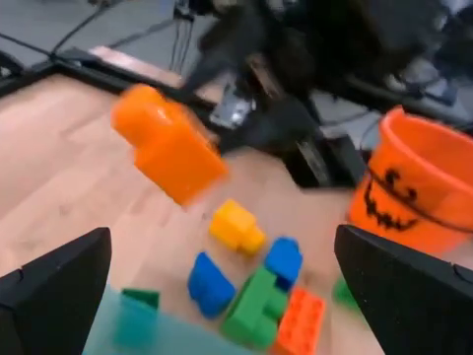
the orange brick at x=302, y=320 lateral side vs the fingertips: Right.
tool tip to the blue brick at x=212, y=290 along axis: 4.8 inches.
the orange brick at x=302, y=320 forward separation from fingertips along the tool axis: 4.7 inches.
